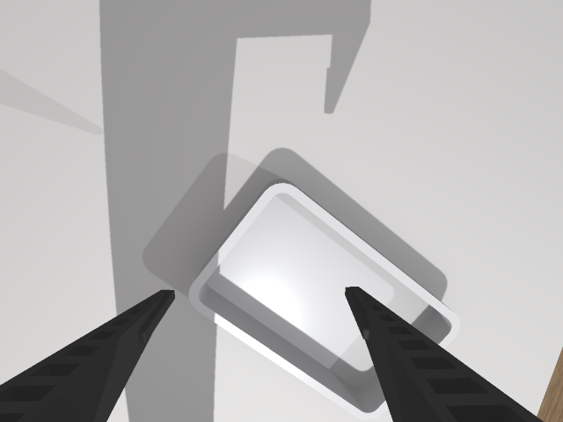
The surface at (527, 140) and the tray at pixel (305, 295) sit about 220mm from each other.
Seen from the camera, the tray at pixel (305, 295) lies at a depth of 264mm.
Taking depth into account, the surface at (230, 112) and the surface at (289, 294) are 154mm apart.
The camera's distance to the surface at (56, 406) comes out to 69mm.
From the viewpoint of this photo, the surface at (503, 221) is 262mm away.
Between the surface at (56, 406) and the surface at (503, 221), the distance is 308mm.
